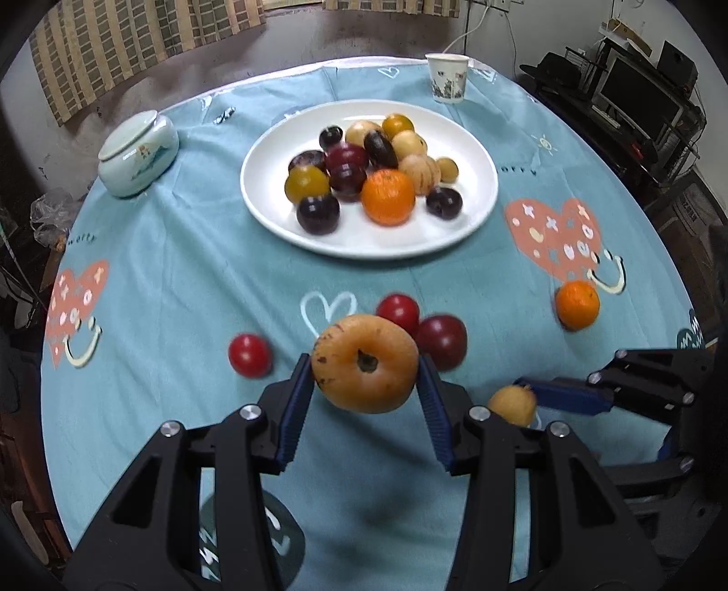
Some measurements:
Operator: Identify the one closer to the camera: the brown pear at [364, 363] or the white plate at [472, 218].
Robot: the brown pear
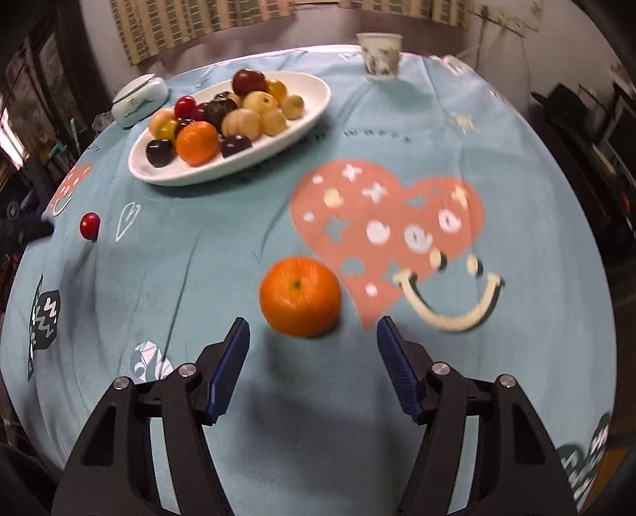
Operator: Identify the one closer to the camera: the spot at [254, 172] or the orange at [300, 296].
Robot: the orange at [300, 296]
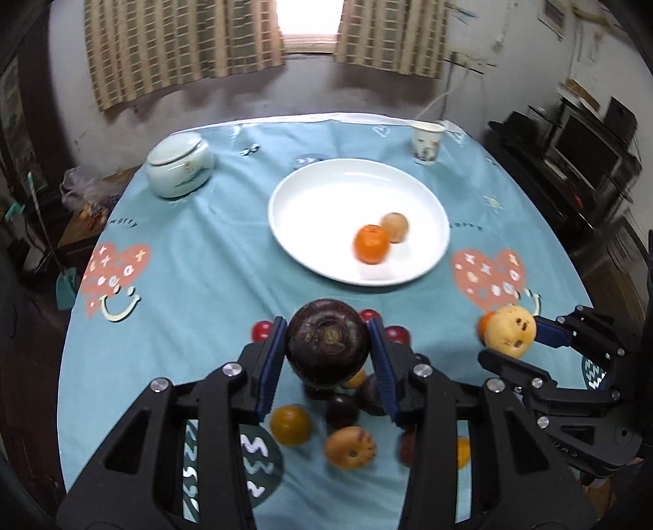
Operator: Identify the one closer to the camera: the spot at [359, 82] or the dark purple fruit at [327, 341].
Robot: the dark purple fruit at [327, 341]
